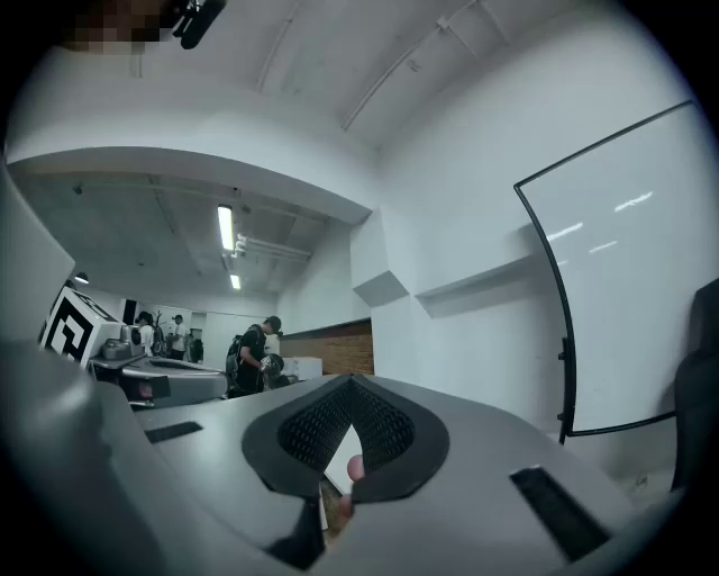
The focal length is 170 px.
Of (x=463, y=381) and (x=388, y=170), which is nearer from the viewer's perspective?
(x=463, y=381)

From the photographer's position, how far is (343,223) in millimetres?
2142

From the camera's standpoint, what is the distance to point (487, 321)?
775mm

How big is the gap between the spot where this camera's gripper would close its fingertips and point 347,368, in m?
1.95

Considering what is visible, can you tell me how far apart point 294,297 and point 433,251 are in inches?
131.93

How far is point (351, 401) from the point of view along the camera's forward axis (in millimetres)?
100

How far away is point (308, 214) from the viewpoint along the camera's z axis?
8.185 feet

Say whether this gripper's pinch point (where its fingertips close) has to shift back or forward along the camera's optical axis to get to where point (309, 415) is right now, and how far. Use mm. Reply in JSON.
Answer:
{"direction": "back", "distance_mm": 37}

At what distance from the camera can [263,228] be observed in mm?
2895

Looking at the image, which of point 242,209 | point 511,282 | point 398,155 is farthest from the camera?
point 242,209

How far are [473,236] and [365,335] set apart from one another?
1283 mm

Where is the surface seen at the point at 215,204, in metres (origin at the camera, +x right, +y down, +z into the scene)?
(-2.433, -1.465, 2.189)

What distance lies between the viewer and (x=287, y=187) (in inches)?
37.47

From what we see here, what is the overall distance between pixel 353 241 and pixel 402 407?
1.40 meters

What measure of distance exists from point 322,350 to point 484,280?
2.28 metres

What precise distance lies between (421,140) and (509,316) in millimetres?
1440

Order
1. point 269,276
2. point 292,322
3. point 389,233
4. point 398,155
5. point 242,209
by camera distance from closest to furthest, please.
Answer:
point 389,233 < point 398,155 < point 242,209 < point 292,322 < point 269,276

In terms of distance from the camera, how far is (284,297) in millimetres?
4770

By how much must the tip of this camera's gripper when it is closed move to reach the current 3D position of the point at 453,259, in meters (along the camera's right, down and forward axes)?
(0.514, -0.220, 0.726)

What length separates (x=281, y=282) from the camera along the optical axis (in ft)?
16.84

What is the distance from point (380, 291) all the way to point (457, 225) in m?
0.63

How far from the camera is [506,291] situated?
70.9 cm

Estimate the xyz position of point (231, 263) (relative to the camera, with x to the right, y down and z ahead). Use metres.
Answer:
(-3.124, -0.660, 3.607)

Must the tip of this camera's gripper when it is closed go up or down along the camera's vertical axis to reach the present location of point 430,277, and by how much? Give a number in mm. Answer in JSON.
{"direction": "up", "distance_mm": 130}

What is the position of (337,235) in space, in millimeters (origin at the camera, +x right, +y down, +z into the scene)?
(-283, -738, 2216)

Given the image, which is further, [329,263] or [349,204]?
[329,263]

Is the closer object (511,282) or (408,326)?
(511,282)
